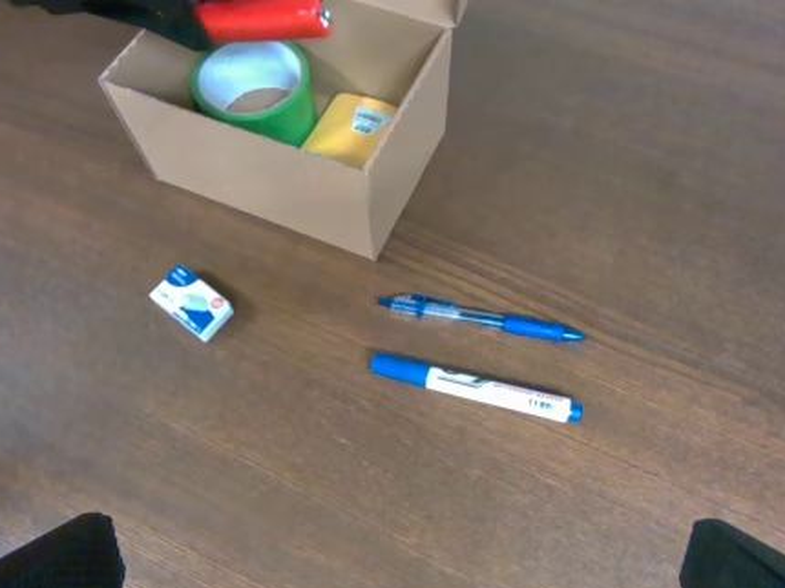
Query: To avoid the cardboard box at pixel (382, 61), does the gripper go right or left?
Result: right
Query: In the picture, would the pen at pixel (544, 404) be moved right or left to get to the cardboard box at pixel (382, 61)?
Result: left
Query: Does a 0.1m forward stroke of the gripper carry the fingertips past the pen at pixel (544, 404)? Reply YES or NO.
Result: NO
